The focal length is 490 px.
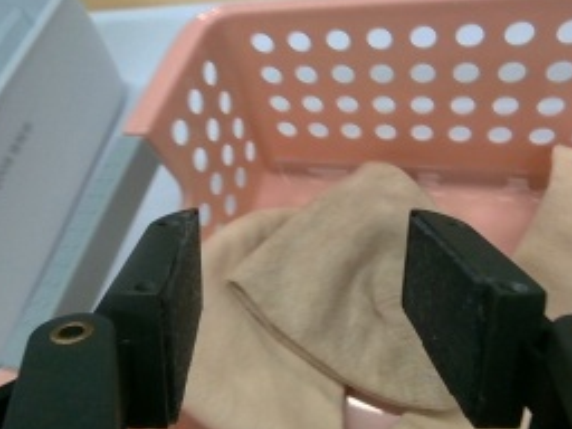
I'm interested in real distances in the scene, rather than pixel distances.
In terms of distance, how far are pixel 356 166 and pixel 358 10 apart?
0.254 ft

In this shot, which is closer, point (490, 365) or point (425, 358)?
point (490, 365)

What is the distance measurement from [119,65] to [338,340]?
252 millimetres

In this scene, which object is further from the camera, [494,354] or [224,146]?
[224,146]

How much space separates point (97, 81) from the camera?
0.272 m

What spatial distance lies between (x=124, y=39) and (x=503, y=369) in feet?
1.123

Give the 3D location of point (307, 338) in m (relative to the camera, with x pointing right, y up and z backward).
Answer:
(0.007, -0.042, -0.164)

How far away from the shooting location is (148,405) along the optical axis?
7.4 centimetres

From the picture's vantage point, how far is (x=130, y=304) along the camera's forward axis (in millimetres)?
71

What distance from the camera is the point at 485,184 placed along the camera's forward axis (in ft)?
0.689

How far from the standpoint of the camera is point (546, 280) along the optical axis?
0.170 m

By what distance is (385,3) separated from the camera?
0.545 feet

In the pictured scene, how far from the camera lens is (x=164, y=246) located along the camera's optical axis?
3.44 inches

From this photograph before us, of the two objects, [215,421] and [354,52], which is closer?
[215,421]

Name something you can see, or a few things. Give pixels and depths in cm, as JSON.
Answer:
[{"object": "pink perforated plastic basket", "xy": [483, 54], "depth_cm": 17.1}]

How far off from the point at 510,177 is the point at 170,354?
17.9 cm

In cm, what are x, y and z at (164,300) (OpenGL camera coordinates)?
(-1.8, -1.3, -7.3)

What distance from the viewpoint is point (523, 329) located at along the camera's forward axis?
0.073 metres
